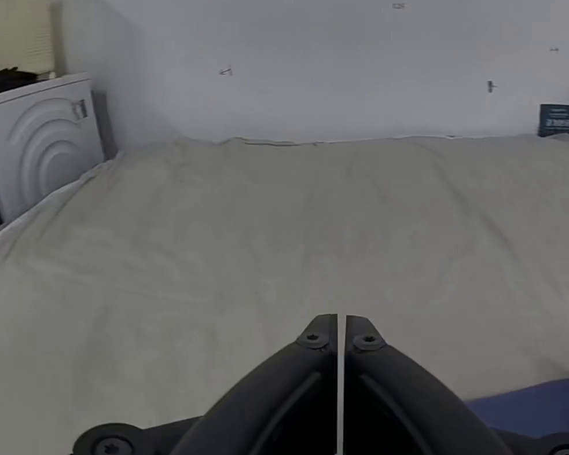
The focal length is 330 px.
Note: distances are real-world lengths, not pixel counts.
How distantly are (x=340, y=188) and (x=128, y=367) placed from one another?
0.529 meters

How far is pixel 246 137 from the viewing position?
1232mm

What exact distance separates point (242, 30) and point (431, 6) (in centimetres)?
67.7

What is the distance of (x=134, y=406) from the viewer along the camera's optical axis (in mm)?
298

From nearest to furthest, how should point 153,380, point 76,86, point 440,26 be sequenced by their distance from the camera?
point 153,380, point 440,26, point 76,86

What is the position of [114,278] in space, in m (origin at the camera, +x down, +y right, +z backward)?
(0.087, -0.270, -0.488)

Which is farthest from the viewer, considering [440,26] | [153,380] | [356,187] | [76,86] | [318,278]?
[76,86]

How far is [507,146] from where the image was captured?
84.6cm

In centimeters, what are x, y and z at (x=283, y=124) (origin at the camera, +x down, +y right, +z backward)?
(-37.7, -0.8, -117.4)

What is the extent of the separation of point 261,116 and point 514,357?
1109 millimetres

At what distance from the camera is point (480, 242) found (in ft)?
1.486

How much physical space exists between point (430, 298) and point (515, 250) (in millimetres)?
179

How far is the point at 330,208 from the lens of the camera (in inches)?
24.33

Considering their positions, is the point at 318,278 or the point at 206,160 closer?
the point at 318,278

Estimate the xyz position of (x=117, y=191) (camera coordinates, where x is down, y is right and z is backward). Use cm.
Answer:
(-7.7, -44.1, -80.5)

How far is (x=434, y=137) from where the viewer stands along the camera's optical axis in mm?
1025

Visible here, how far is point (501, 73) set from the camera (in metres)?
0.896

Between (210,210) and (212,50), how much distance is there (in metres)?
0.758

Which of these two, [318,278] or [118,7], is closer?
[318,278]

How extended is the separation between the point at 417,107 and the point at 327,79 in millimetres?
337

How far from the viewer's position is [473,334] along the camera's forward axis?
0.316 metres

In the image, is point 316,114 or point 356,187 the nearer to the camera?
point 356,187

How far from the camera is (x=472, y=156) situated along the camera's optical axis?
30.98 inches
